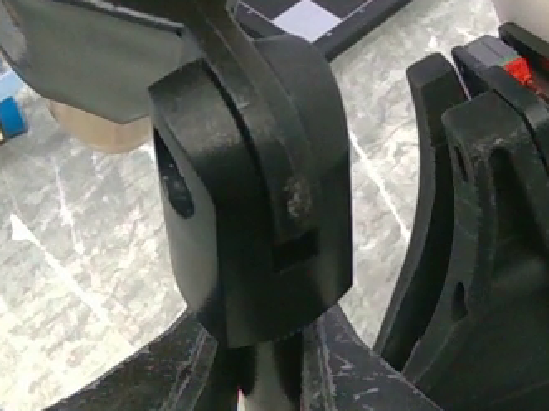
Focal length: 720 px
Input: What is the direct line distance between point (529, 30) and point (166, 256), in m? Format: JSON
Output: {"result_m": 0.296}
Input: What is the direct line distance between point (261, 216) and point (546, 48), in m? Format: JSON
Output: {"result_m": 0.099}
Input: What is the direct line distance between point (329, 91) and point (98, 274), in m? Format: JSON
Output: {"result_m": 0.355}
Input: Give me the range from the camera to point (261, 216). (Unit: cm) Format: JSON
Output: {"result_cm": 7.8}
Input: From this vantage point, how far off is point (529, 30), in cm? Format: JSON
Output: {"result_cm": 15.5}
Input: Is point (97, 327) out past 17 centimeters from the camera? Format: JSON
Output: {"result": true}
